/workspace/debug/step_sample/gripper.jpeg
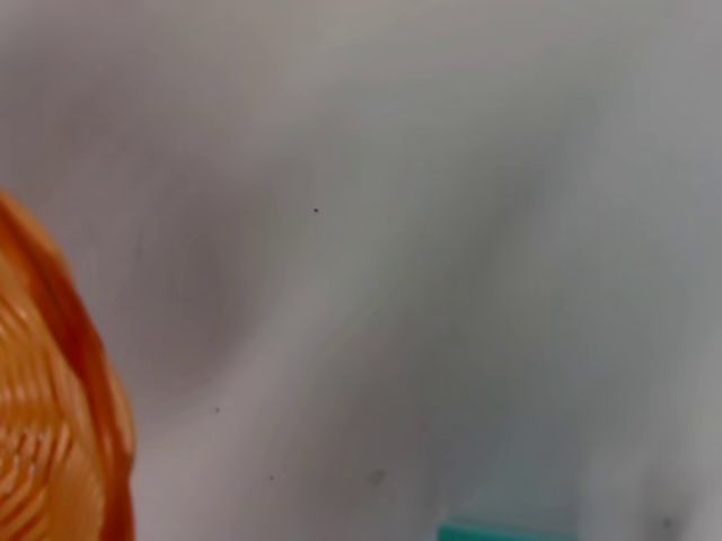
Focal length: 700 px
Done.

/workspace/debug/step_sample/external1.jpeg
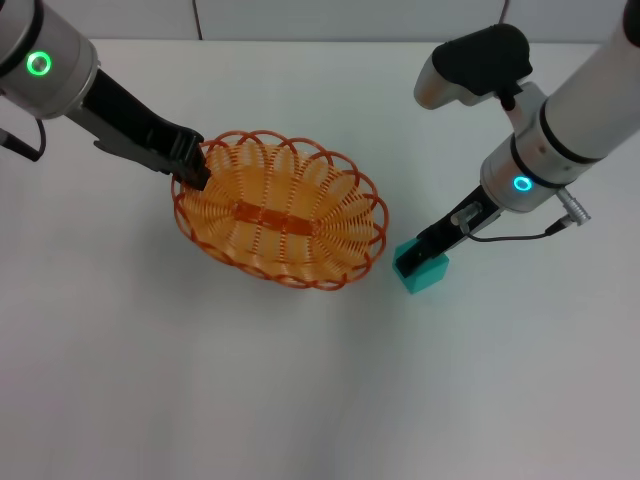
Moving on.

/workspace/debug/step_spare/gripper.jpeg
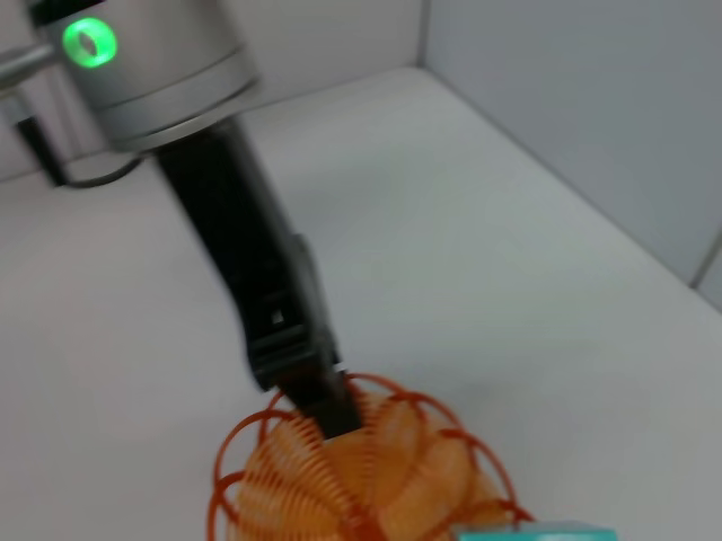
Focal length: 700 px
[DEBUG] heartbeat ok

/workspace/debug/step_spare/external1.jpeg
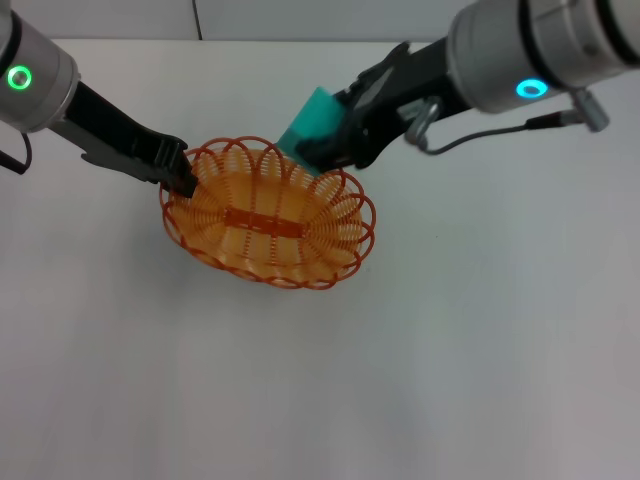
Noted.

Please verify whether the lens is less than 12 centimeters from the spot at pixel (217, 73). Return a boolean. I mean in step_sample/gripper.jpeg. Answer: false
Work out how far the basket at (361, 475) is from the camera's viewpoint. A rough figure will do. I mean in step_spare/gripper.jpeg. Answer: around 32 centimeters
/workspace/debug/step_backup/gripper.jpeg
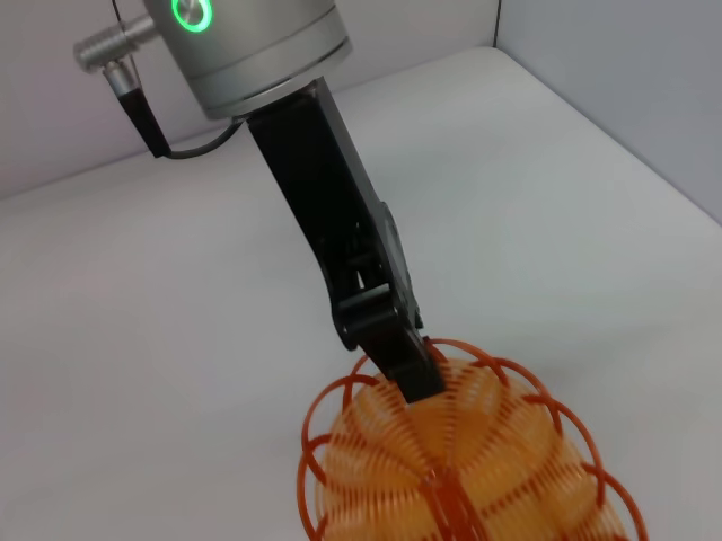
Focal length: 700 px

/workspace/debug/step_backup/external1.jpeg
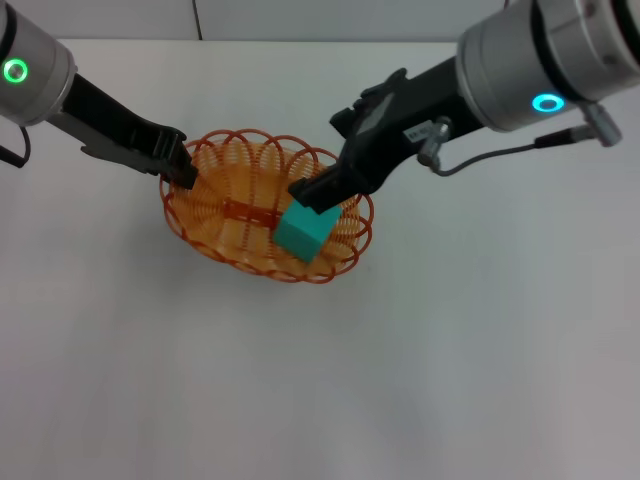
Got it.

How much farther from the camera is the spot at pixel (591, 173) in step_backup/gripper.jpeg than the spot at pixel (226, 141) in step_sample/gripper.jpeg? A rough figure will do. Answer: 34 centimeters
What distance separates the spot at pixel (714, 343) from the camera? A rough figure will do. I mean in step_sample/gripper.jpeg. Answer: around 24 centimeters
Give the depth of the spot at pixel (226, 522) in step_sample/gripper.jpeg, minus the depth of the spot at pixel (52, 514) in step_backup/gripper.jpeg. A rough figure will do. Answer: -20 centimeters
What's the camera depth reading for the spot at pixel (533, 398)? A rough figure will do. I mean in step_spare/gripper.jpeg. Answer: around 48 centimeters
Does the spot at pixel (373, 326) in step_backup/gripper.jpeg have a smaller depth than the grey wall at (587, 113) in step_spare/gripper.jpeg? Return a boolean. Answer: true
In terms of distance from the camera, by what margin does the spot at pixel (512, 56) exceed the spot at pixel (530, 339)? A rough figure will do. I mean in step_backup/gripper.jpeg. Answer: around 31 centimeters
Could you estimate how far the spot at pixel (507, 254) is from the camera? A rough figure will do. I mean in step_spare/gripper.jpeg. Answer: around 57 centimeters
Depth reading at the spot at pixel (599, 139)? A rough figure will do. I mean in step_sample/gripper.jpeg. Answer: around 25 centimeters
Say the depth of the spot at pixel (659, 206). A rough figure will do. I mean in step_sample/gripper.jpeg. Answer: around 25 centimeters
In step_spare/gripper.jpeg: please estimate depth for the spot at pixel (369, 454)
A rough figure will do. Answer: around 32 centimeters
